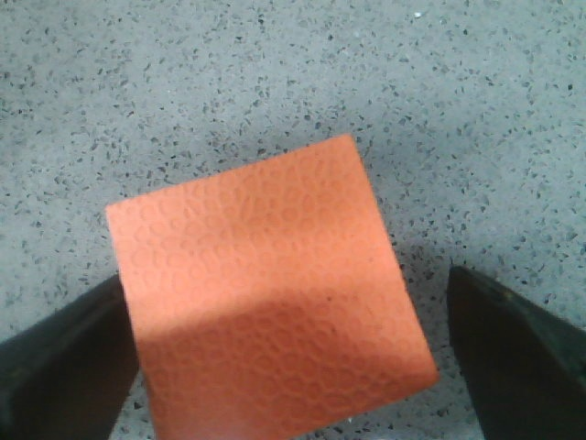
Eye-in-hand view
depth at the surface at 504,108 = 17.5 centimetres
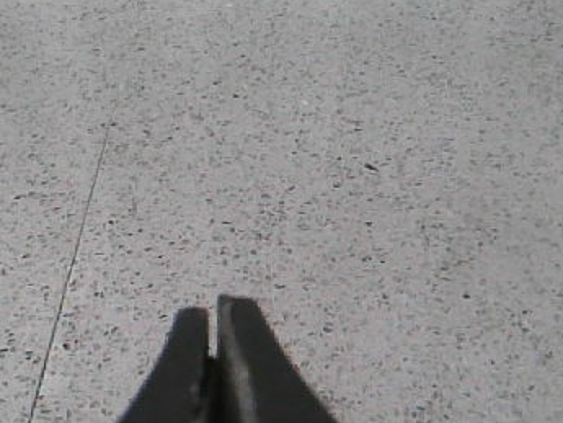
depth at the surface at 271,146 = 37.1 centimetres
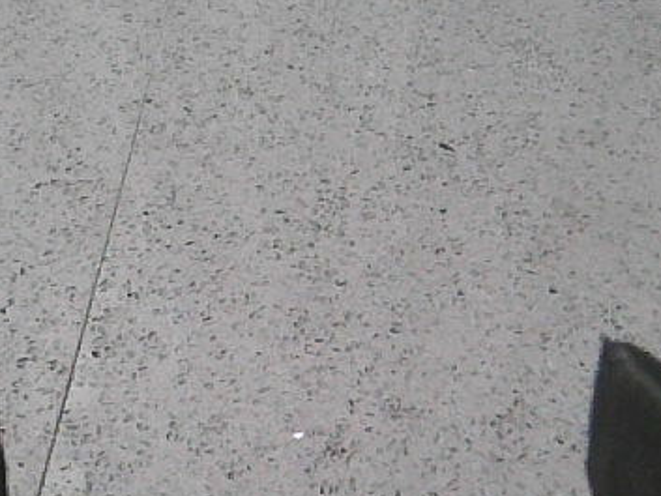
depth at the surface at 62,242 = 32.5 centimetres
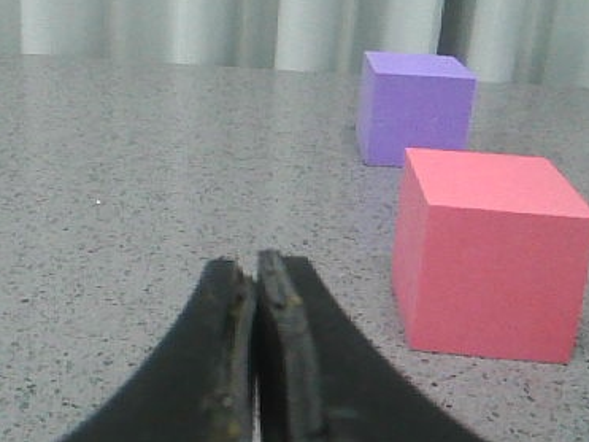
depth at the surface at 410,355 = 30.7 centimetres
